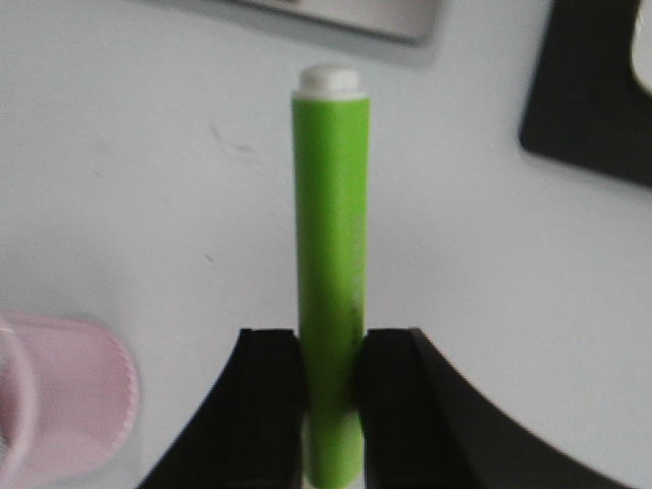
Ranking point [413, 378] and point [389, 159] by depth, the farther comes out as point [389, 159].
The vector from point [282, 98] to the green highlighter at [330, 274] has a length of 22.4 cm.
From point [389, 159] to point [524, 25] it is 11.3 cm.
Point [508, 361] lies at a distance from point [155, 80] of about 25.9 cm.
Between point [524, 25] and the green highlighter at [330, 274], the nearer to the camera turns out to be the green highlighter at [330, 274].
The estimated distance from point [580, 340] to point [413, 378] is 19.8 cm.
